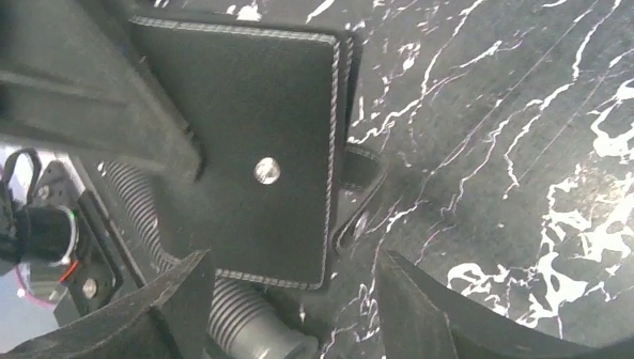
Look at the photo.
the spot at pixel 8,289 observed depth (centimeters) = 56
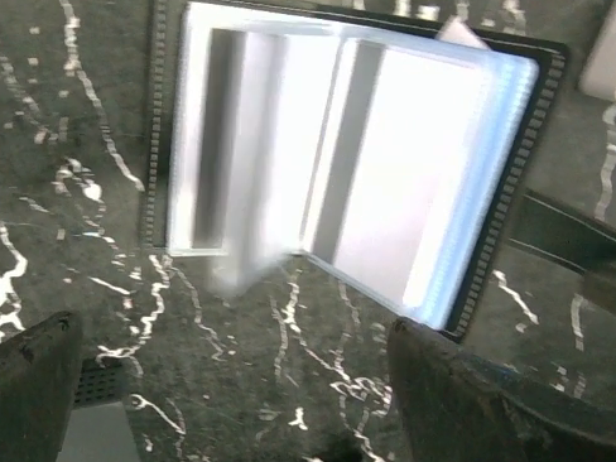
the spot at pixel 325,76 observed depth (centimeters) = 21
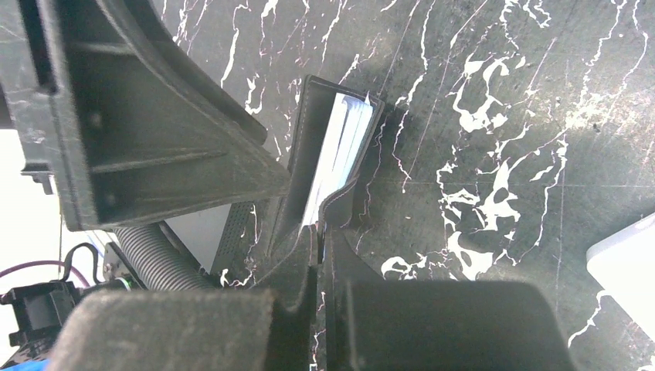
the spot at pixel 517,39 observed depth (centimeters) = 17
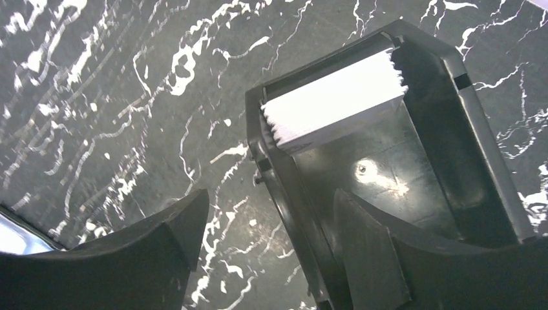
the spot at pixel 532,48 observed depth (centimeters) = 20
